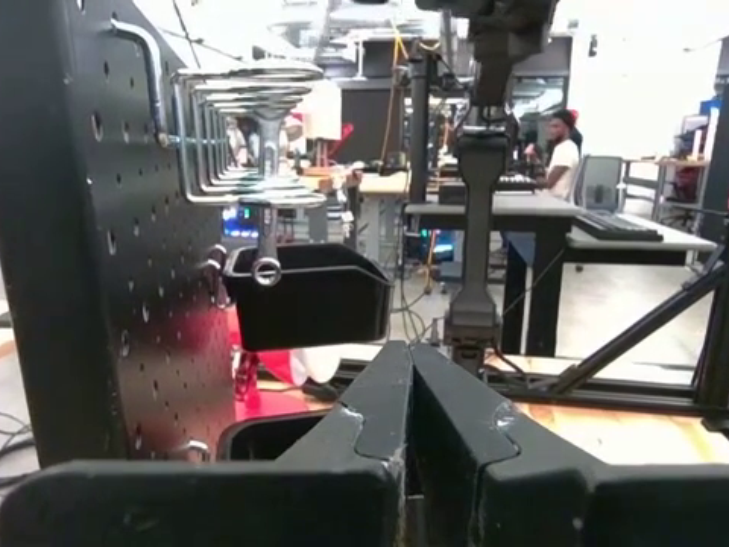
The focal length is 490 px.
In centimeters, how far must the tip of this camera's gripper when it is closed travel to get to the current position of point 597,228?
148.1

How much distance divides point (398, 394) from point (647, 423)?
0.792m

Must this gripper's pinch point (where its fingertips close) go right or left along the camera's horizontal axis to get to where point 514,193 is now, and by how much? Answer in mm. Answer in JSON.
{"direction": "right", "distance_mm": 512}

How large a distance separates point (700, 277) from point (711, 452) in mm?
243

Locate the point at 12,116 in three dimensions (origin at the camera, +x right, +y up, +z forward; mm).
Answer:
(-93, 42, 130)

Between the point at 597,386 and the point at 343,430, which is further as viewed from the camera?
the point at 597,386

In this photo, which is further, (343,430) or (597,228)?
(597,228)

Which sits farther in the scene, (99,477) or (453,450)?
(453,450)

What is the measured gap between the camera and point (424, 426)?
0.089 meters

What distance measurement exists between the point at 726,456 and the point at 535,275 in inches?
29.94

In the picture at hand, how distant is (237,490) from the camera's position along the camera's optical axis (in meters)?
0.034

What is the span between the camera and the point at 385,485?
1.36 inches

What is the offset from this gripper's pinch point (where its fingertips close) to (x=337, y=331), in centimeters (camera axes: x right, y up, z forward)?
(-3.0, -2.2, 24.5)

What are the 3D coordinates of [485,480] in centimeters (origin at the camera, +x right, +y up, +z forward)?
(1.5, -2.6, 6.0)

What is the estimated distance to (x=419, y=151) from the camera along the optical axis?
1328 mm

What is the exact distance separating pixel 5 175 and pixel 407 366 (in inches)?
4.76

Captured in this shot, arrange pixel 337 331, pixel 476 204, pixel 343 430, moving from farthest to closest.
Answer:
pixel 476 204 > pixel 337 331 > pixel 343 430

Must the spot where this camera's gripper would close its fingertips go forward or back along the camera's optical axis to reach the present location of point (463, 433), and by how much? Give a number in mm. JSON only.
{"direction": "back", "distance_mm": 42}

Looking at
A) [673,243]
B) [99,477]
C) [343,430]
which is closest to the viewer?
[99,477]

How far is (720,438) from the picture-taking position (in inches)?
26.74

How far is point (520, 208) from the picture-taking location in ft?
4.405

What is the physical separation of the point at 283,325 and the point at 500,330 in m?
0.537

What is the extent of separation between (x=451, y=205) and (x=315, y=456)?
142.5 centimetres

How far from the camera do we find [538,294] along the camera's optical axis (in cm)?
136.2

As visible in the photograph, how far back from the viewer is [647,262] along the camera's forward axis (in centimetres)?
132.6

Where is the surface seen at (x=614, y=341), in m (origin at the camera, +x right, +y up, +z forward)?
(0.395, -0.107, 0.768)

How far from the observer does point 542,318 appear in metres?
1.374
